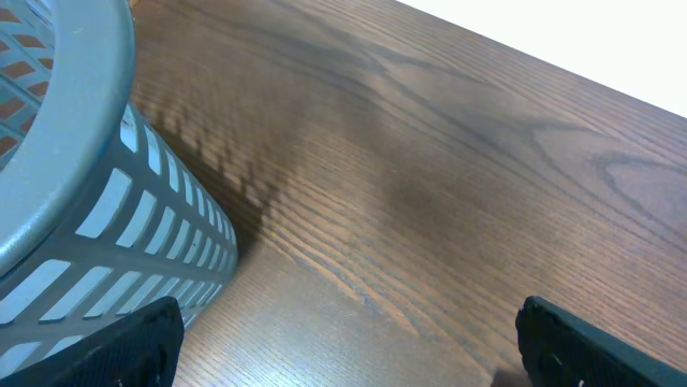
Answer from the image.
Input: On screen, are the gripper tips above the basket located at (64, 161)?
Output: no
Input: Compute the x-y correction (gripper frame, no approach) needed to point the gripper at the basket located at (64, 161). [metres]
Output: 0.080 m left, 0.037 m up
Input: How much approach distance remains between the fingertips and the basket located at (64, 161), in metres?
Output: approx. 0.023 m
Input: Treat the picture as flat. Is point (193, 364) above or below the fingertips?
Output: below
